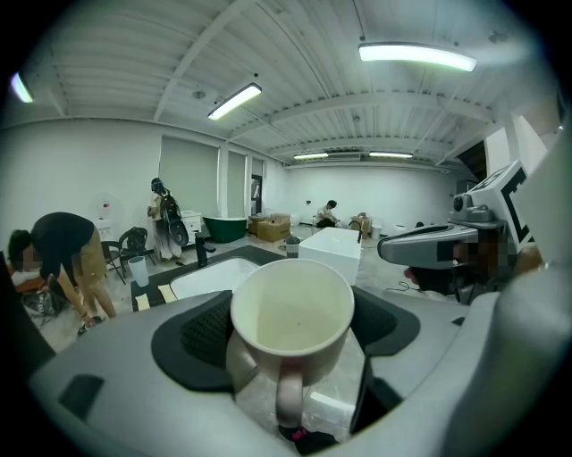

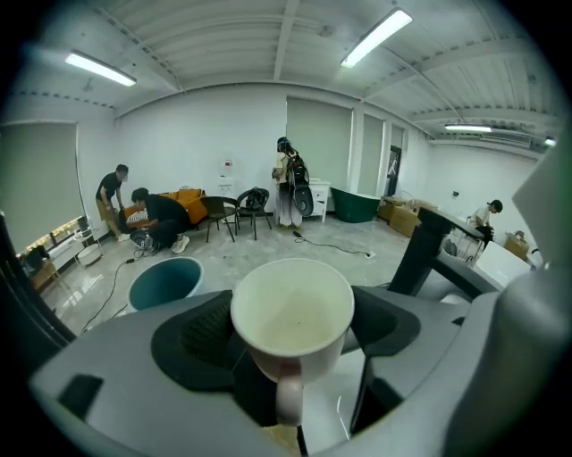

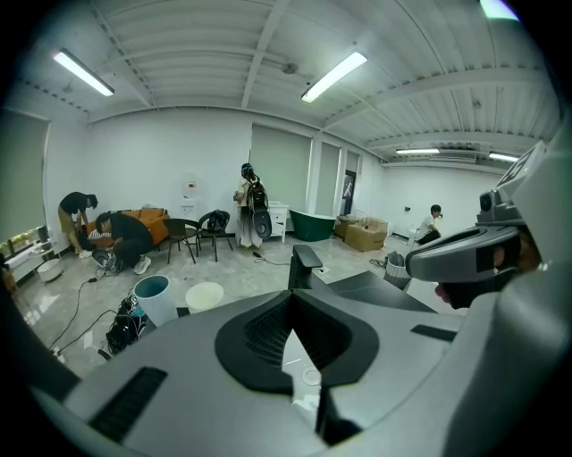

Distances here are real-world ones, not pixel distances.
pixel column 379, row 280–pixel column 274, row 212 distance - 2.19m
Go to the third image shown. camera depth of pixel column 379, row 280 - 0.48m
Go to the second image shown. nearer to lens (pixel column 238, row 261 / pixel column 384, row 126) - Pixel column 238, row 261
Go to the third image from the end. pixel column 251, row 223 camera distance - 3.80m
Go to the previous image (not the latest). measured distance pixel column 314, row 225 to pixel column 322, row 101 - 2.52m
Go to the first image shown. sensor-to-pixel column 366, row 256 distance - 2.63m
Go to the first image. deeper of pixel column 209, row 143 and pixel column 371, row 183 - Pixel column 371, row 183
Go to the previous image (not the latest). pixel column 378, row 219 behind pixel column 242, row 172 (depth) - 0.49m
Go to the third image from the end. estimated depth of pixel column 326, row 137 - 3.12m
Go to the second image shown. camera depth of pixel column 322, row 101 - 2.11m
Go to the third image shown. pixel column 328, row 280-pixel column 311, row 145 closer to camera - Pixel column 328, row 280
